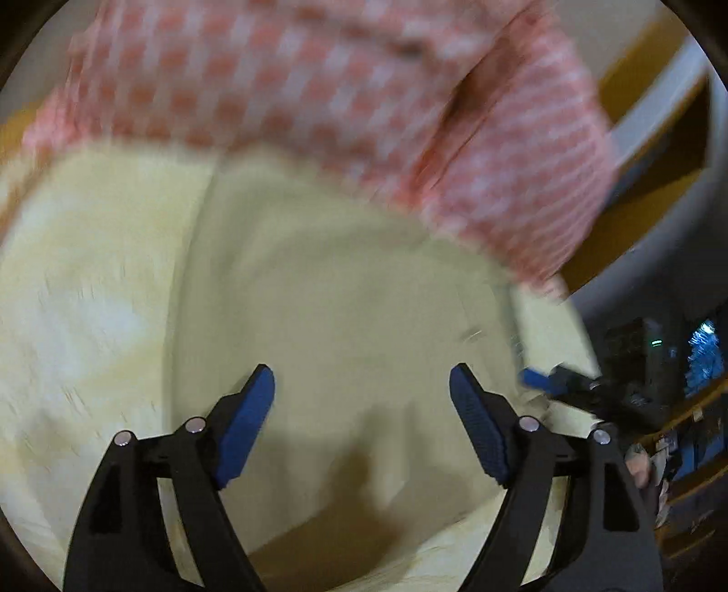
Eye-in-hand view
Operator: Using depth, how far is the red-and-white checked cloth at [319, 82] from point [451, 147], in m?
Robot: 0.203 meters
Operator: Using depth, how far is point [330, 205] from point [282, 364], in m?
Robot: 0.151 meters
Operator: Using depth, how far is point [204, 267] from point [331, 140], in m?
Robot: 0.157 meters
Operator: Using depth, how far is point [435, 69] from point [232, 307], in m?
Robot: 0.279 meters
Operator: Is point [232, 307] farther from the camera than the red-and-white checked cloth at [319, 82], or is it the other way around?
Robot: the red-and-white checked cloth at [319, 82]
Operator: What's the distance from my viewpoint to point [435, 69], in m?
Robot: 0.201 meters
